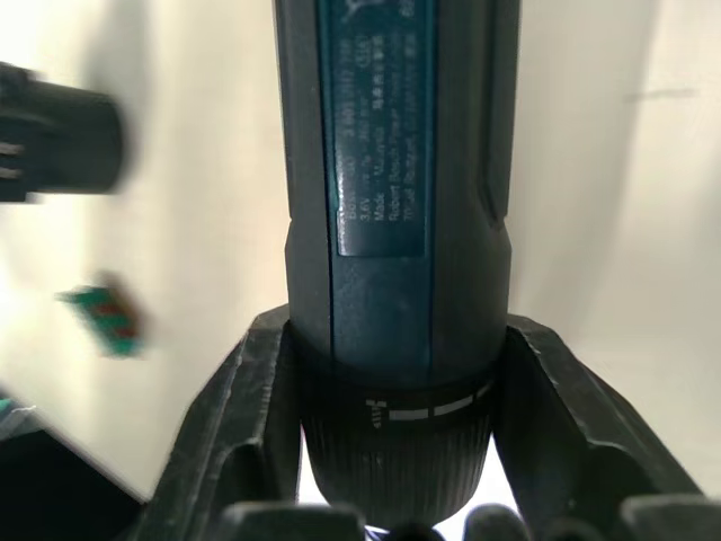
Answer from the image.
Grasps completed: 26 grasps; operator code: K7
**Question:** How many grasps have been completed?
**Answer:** 26 grasps have been completed.

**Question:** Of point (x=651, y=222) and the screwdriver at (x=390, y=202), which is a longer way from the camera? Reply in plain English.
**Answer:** It would be point (x=651, y=222).

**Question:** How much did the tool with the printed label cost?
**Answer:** Can't tell from the photo

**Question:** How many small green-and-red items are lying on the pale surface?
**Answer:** Just one

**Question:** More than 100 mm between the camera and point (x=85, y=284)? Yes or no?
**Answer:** Yes

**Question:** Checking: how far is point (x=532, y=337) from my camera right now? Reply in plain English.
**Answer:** Roughly 73 mm.

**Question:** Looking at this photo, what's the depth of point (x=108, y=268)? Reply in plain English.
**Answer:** 236 mm.

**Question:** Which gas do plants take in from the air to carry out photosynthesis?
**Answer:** Plants take in carbon dioxide for photosynthesis.

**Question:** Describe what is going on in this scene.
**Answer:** A dark, rounded power tool with a printed blue-green label is held between two black gripper jaws above a pale surface. A blurry black object and a small green-and-red item lie on the surface to the left.

